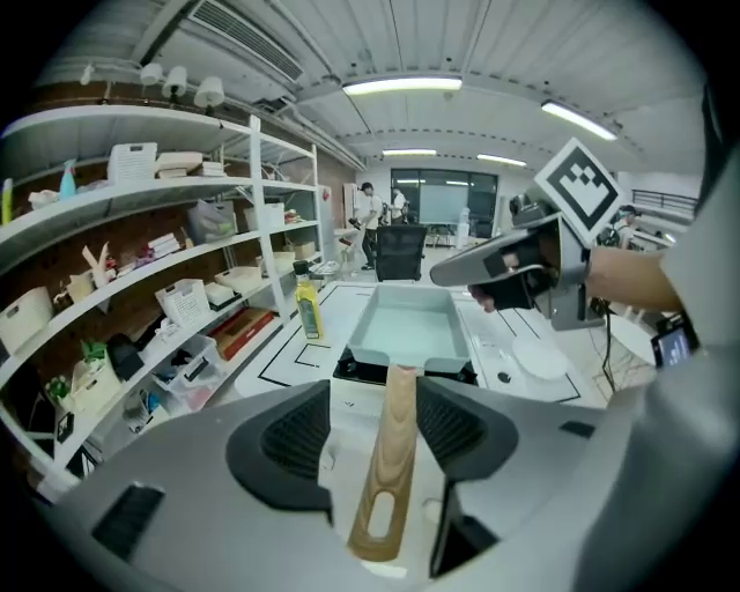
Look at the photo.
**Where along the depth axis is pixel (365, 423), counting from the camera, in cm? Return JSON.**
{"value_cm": 26.2}

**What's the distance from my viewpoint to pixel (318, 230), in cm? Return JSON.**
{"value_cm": 223.7}

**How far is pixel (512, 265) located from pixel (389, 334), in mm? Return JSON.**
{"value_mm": 221}

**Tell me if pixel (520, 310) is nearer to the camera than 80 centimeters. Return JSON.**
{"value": true}

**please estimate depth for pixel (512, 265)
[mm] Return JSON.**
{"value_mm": 130}

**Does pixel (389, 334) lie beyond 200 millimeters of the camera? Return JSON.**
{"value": true}

